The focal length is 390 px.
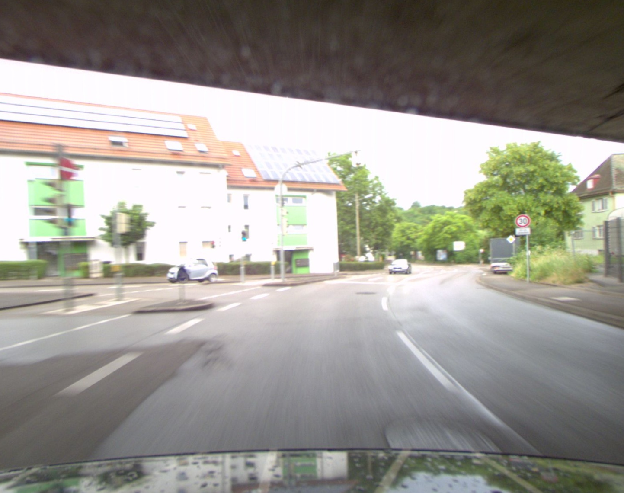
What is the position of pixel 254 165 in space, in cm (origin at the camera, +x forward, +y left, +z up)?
(3841, 590, 789)

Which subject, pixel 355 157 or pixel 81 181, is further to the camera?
pixel 81 181

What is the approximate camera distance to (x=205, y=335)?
7538 millimetres

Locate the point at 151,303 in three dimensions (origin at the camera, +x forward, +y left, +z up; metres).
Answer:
(12.12, 5.24, -1.85)

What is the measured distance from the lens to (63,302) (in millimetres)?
11776

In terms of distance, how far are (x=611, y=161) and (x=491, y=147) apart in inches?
502

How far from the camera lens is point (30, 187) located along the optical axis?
21.6 metres

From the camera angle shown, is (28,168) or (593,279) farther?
(28,168)

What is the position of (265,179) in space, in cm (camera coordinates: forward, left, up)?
(3707, 474, 635)

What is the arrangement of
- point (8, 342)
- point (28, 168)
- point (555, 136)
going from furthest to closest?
point (28, 168)
point (555, 136)
point (8, 342)

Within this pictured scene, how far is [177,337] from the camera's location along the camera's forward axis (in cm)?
722

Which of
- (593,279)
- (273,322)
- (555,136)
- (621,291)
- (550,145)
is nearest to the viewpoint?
(273,322)

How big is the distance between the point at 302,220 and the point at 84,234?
65.4 ft

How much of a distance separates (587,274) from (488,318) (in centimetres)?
1122

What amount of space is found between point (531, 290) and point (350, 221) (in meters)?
40.8

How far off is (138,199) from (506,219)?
35.9m

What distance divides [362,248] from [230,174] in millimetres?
22754

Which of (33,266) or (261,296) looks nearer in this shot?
(261,296)

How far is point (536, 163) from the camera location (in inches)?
1693

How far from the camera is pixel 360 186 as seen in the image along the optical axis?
5380 centimetres

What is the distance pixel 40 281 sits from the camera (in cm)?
2112

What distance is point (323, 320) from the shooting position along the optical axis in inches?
371

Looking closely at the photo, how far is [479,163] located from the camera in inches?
1783
